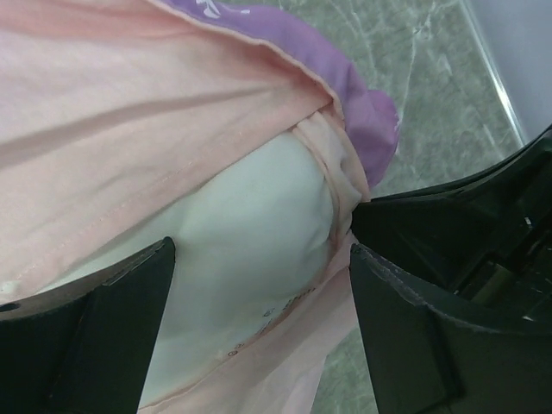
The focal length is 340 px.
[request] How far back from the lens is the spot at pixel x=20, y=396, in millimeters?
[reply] 65 mm
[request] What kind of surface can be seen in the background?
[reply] A grey-green, marbled surface.
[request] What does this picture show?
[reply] A black gripper is close to a pale, pillow-like item partly wrapped in pink fabric with a purple edge.
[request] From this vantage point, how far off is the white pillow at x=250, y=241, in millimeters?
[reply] 157 mm
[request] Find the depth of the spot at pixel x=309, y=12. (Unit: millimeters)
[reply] 406 mm
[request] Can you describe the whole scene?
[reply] A soft, pale item sits partly inside a pink fabric cover that has a purple band along one edge. Dark gripper fingers reach in from the bottom of the view, and another black gripper-like part touches the fabric from the right. Behind them is a grey-green marbled surface, with a pale strip in the top right corner.
